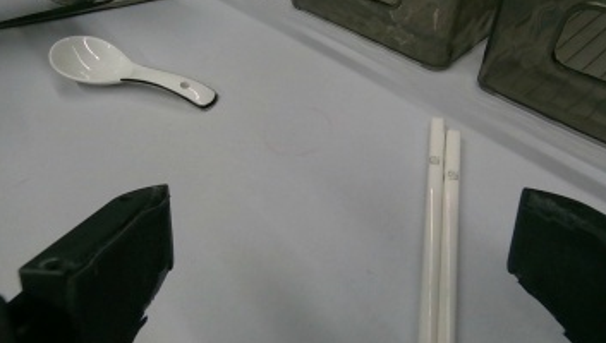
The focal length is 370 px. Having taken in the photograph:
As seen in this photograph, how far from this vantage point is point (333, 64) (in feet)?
0.823

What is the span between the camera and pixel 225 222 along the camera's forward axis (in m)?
0.181

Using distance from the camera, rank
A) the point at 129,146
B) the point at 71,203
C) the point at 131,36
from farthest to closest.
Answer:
the point at 131,36 > the point at 129,146 > the point at 71,203

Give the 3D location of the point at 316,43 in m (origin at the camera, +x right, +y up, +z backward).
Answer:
(0.010, 0.092, -0.268)

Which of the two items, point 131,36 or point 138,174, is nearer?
point 138,174

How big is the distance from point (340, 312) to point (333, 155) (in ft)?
0.273

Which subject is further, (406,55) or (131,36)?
(131,36)

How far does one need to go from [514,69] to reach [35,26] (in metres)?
0.401

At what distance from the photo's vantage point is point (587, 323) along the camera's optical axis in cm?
7.1

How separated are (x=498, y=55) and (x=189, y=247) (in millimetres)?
186

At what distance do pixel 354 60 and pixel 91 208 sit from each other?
182 mm

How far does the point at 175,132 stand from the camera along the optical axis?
0.227m

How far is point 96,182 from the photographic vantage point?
20.8cm

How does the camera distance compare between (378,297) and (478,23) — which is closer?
(378,297)

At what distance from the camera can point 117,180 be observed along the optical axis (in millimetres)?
207

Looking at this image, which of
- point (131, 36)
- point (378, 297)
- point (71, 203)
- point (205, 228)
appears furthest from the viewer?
point (131, 36)

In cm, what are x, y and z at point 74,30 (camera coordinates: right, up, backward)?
(-20.7, 12.8, -33.4)

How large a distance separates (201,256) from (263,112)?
0.321ft

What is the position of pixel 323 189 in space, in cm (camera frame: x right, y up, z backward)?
(1.0, -0.9, -18.5)

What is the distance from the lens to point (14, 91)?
279mm

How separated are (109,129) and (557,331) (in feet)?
0.831

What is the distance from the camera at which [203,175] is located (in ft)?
0.661

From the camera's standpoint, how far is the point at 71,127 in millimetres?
243
